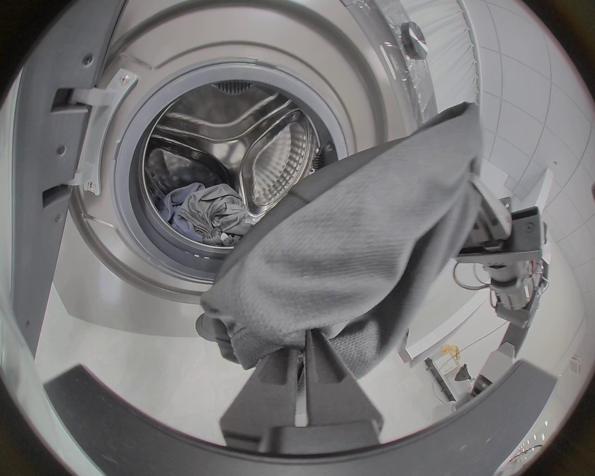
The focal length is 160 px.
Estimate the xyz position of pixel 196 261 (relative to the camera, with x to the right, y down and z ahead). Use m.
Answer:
(-0.182, 0.044, 0.260)

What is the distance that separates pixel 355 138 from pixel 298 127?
1.045 feet

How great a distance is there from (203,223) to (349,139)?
1.078 feet

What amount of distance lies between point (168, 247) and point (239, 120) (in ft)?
1.116

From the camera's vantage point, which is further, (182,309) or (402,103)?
(182,309)

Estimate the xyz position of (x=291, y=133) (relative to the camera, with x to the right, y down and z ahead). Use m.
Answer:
(-0.018, -0.319, 0.443)

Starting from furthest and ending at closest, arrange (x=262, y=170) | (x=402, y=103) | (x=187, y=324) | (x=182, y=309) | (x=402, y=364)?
(x=402, y=364)
(x=262, y=170)
(x=187, y=324)
(x=182, y=309)
(x=402, y=103)

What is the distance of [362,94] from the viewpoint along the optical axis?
0.510ft

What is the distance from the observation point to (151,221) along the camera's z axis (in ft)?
0.655

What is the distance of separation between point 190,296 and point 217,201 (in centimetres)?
21.7

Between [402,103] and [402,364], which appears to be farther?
[402,364]

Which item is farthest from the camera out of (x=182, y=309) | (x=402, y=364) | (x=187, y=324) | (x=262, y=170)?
(x=402, y=364)

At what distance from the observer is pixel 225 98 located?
11.52 inches

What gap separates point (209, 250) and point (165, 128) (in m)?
0.328

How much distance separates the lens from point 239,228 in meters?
0.360

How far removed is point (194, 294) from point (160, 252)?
115mm

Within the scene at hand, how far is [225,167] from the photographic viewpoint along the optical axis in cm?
40.3

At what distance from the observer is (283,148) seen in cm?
46.7

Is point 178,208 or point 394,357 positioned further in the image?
point 394,357

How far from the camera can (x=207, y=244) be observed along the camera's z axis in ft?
1.006

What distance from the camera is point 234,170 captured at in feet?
1.373

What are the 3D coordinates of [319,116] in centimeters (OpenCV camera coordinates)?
(2.6, -13.9, 15.8)

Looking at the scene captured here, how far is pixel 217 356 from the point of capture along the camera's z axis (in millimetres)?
402
